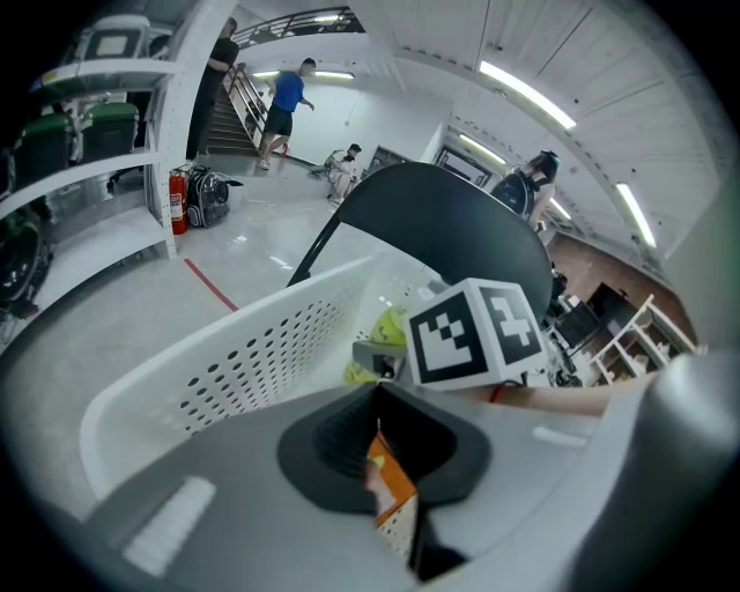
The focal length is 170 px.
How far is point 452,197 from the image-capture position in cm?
27.8

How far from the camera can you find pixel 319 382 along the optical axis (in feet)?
0.898

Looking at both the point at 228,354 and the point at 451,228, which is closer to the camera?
the point at 228,354

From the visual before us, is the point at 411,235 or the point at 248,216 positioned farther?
the point at 248,216

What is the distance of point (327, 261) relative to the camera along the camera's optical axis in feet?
4.470

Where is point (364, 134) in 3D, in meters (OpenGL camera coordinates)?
(-0.231, 3.448, -2.943)

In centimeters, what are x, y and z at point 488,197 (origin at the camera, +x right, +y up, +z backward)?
(20.8, 18.2, -26.4)

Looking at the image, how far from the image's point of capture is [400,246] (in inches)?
12.24

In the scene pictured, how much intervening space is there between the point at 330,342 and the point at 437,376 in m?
0.210

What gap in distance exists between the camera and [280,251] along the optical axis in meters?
1.188

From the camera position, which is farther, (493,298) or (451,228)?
(451,228)

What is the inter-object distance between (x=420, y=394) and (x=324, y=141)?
491.8cm

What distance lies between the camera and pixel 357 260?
0.205m

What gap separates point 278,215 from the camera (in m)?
1.554

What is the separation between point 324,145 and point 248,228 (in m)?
3.576

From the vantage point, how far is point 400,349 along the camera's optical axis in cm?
16.4

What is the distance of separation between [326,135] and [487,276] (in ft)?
15.793

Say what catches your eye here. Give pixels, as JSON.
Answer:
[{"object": "orange packet", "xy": [391, 491]}]
